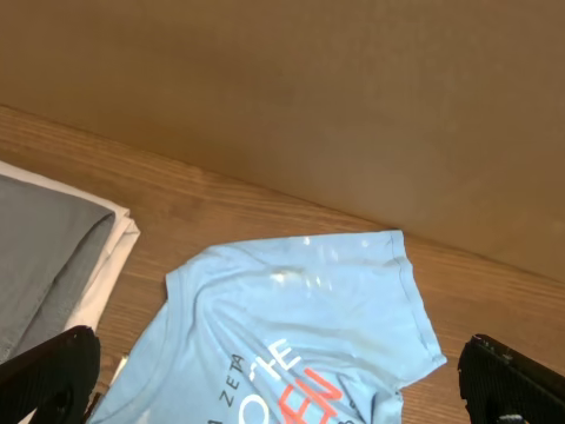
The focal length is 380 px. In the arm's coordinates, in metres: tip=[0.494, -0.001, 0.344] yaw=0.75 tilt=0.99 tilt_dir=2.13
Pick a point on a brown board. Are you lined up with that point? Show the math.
Brown board: at (447, 117)
Spot straight below the gripper: (185, 402)
Error right in the image ~ 0.189 m
Error up in the image ~ 0.227 m
Image right, in the arm's axes = (cos(yaw), sin(yaw)) = (cos(0.75), sin(0.75)) = (0.732, 0.682)
Image up, in the arm's axes = (-sin(yaw), cos(yaw)) = (-0.682, 0.732)
Move = error right * image right + error up * image up = 0.189 * (0.732, 0.682) + 0.227 * (-0.682, 0.732) = (-0.016, 0.295) m
Target = tip + move = (0.494, -0.001) + (-0.016, 0.295) = (0.478, 0.294) m
Distance to move = sqrt((-0.016)**2 + 0.295**2) = 0.295 m
Lined up (within 0.02 m)? 0.295 >= 0.02, so no
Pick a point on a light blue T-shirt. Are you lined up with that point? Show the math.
Light blue T-shirt: at (287, 339)
Spot straight below the gripper: (185, 402)
Error right in the image ~ 0.107 m
Error up in the image ~ 0.068 m
Image right, in the arm's axes = (cos(yaw), sin(yaw)) = (cos(0.75), sin(0.75)) = (0.732, 0.682)
Image up, in the arm's axes = (-sin(yaw), cos(yaw)) = (-0.682, 0.732)
Move = error right * image right + error up * image up = 0.107 * (0.732, 0.682) + 0.068 * (-0.682, 0.732) = (0.032, 0.123) m
Target = tip + move = (0.494, -0.001) + (0.032, 0.123) = (0.526, 0.122) m
Distance to move = sqrt(0.032**2 + 0.123**2) = 0.127 m
Lined up (within 0.02 m)? 0.127 >= 0.02, so no
